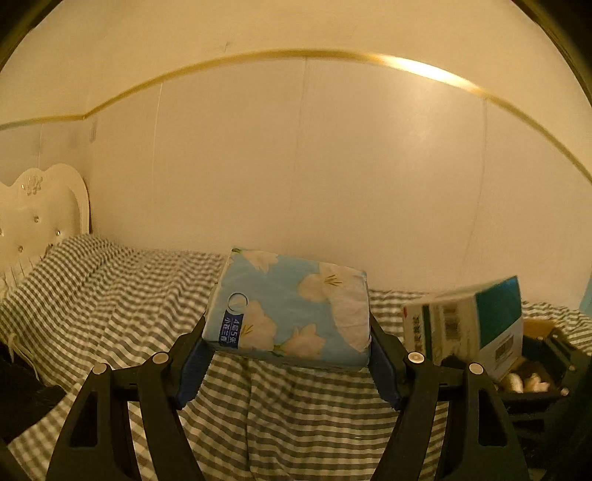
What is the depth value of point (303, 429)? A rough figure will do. It's about 24 centimetres away.
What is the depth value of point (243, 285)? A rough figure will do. It's about 10 centimetres away.
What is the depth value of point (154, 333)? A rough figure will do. It's about 29 centimetres away.
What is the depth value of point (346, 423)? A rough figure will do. It's about 24 centimetres away.
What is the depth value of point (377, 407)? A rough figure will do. It's about 26 centimetres away.
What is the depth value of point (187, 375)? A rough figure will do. It's about 6 centimetres away.
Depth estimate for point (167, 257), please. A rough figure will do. 47 centimetres.
